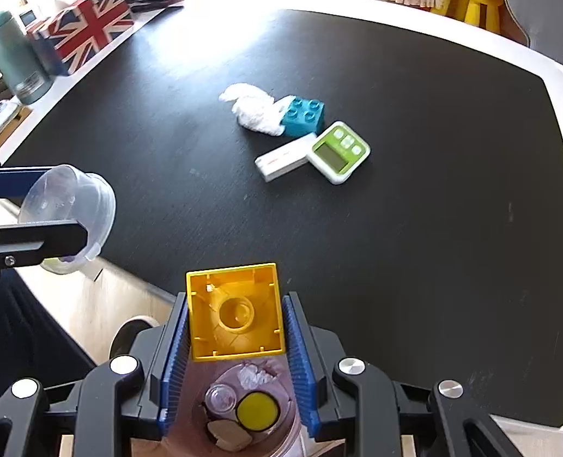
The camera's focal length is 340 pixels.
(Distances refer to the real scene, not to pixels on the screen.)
The direct distance between pixel (18, 408) and pixel (286, 388) works out to 57.3 centimeters.
The direct distance between pixel (415, 371) and pixel (88, 309) works out to 73.4 centimeters.
The direct distance between pixel (441, 341) and pixel (355, 261) works out to 8.4 centimeters.
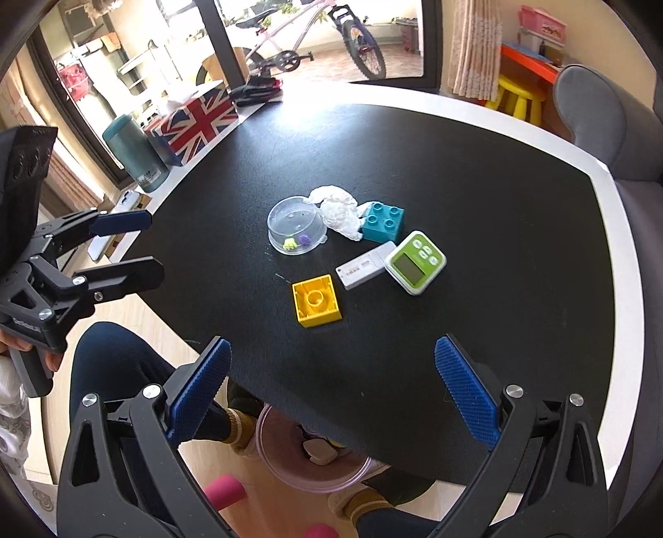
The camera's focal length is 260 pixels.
The direct distance between pixel (264, 387) and pixel (221, 130) works out to 46.9 centimeters.
The direct distance between pixel (334, 450) and pixel (389, 198) works out to 54.1 centimeters.
The direct distance between pixel (499, 277) and pixel (293, 172) works out to 26.4 centimeters.
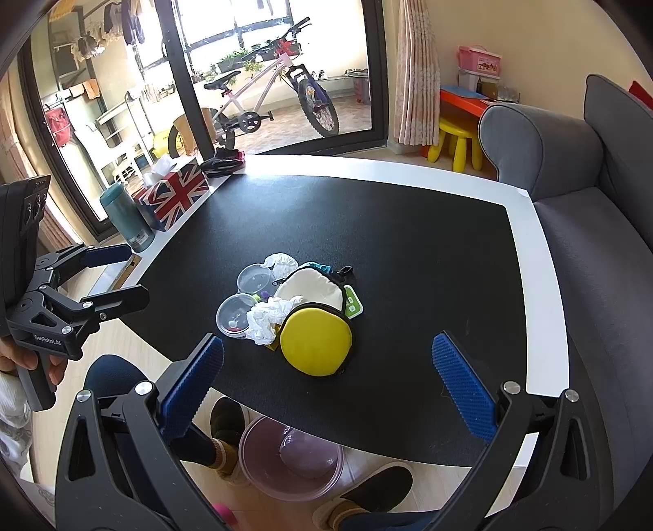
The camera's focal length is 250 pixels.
The direct distance between pixel (364, 115) and pixel (163, 88) works out to 225.6 centimeters.
The direct distance between pixel (377, 435) and pixel (232, 250) works out to 34.8 centimeters.
The direct distance between pixel (414, 218) and pixel (433, 424) works out to 31.3 centimeters.
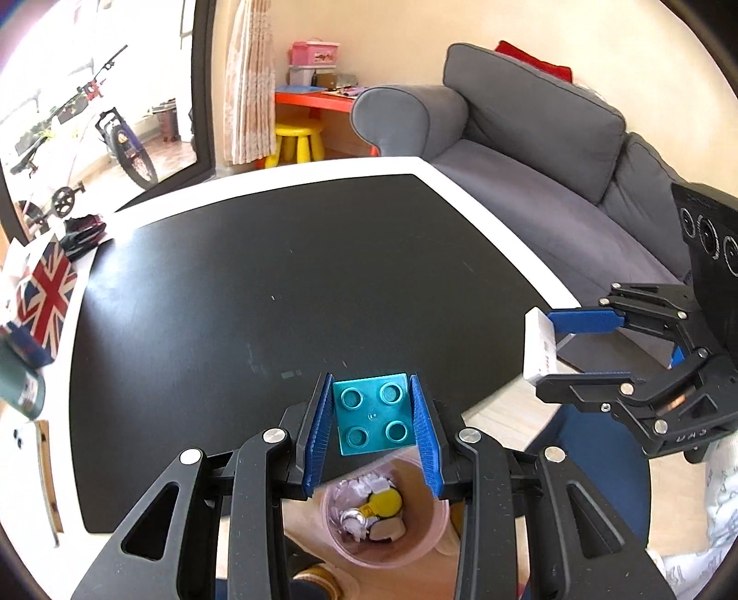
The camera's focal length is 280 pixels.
The direct distance between pixel (265, 369) and pixel (567, 279) works out to 73.4 centimeters.
The direct distance between pixel (435, 509) and pixel (201, 100) works out to 175.5 centimeters.
The direct distance between pixel (329, 124) and pixel (195, 290) works out to 160.8 centimeters.
